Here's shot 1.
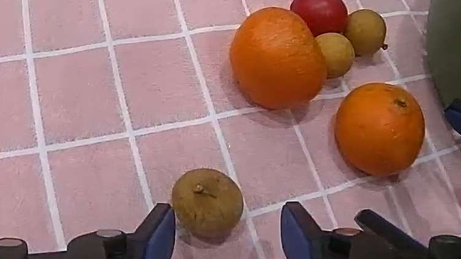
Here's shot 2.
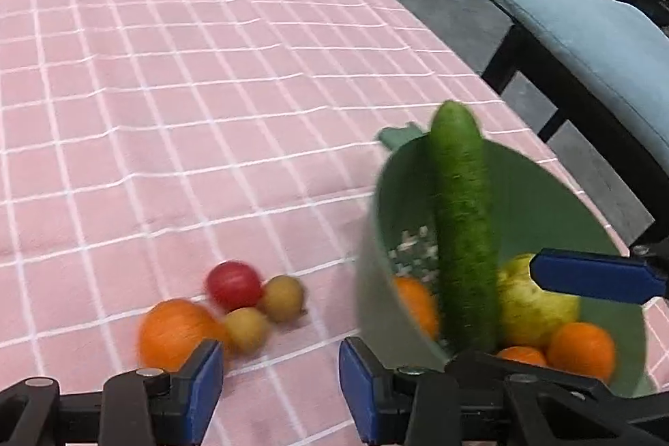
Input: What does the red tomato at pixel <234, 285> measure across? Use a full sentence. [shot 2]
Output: From the image, the width of the red tomato at pixel <234, 285> is estimated at 3.2 cm.
